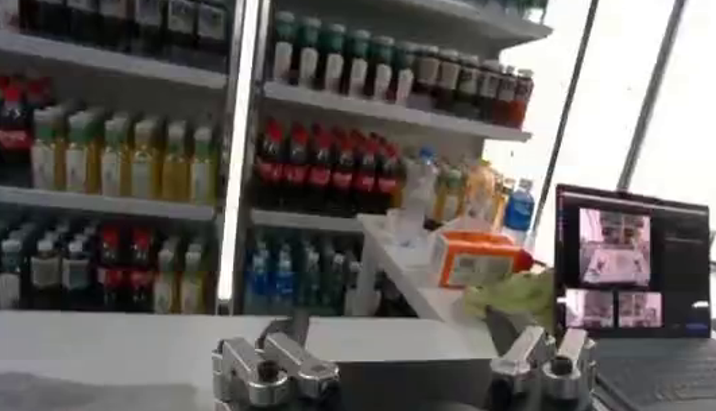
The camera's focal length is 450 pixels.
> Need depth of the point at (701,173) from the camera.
2.44 metres
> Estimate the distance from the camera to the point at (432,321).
0.67 metres
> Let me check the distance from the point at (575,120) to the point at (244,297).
1.81 metres
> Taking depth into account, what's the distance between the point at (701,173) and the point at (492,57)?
1.66 metres
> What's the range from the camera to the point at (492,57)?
1.75 metres
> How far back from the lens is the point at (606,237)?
0.69 metres
